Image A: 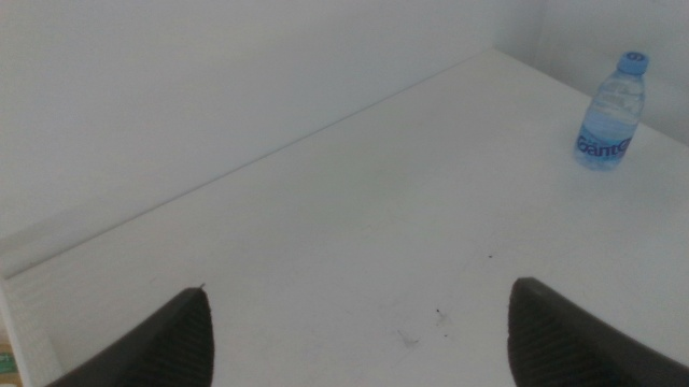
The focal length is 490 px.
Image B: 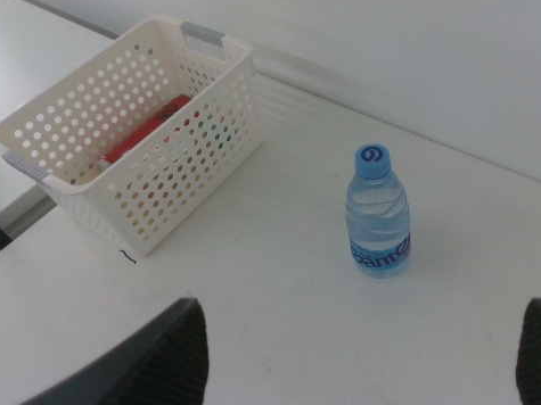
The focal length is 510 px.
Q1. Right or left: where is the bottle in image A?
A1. right

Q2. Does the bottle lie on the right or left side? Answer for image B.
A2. right

